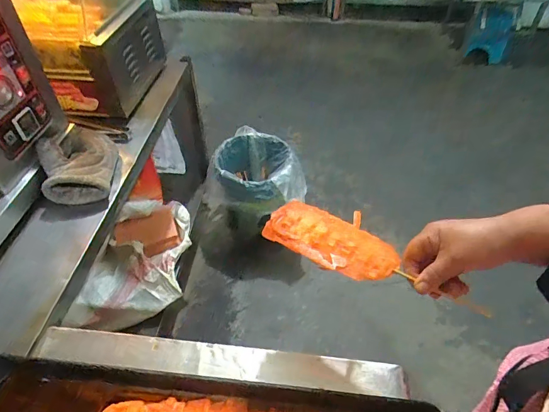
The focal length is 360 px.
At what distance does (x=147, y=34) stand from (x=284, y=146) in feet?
2.101

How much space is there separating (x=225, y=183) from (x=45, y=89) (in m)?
0.687

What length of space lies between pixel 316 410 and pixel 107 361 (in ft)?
1.016

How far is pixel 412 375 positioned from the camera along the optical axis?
1.364 m

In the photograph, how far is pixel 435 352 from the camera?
134.0 centimetres

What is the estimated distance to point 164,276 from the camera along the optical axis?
1.116 m

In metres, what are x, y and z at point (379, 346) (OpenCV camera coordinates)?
(0.402, 0.534, 1.384)

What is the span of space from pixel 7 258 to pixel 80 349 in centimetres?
31.0

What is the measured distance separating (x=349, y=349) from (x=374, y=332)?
126 millimetres

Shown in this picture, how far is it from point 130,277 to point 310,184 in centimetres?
115.0

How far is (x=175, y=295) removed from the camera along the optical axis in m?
1.120

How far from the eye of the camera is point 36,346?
540mm

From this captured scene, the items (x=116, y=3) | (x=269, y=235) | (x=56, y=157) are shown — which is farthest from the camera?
(x=116, y=3)

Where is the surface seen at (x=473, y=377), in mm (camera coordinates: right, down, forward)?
(711, 610, 1296)

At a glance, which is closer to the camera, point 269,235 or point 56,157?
point 269,235

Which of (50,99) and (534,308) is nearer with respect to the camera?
(50,99)

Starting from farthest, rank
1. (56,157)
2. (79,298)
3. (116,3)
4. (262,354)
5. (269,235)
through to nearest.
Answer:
(79,298)
(116,3)
(56,157)
(262,354)
(269,235)

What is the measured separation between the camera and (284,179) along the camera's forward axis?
1.344 meters

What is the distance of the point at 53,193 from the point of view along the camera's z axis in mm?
763

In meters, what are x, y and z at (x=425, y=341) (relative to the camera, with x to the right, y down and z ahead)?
(0.561, 0.502, 1.351)

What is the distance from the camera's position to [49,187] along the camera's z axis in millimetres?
754

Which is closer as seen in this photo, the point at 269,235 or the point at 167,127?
the point at 269,235

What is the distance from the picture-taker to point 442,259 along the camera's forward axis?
39.7 centimetres
